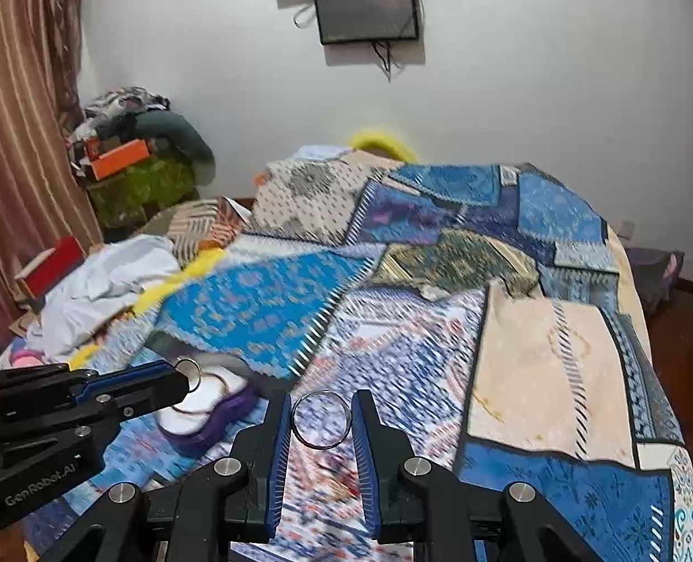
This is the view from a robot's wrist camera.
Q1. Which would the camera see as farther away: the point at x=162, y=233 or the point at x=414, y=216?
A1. The point at x=162, y=233

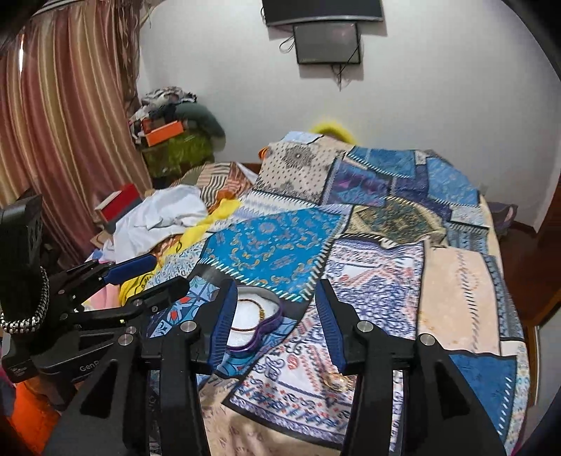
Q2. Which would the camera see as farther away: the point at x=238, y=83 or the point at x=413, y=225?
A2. The point at x=238, y=83

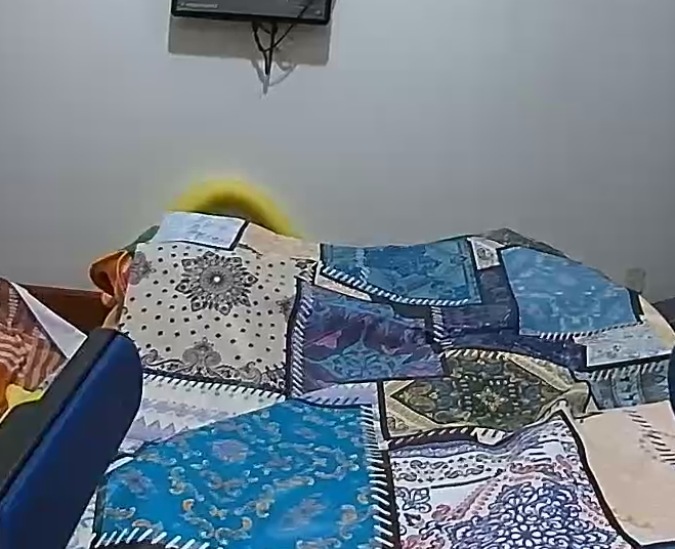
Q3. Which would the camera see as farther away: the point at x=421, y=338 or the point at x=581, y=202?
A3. The point at x=581, y=202

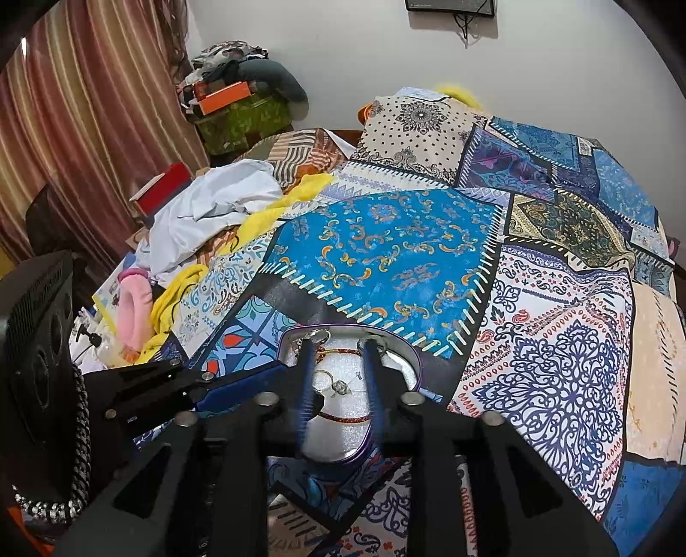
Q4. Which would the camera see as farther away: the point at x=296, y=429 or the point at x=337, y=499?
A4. The point at x=337, y=499

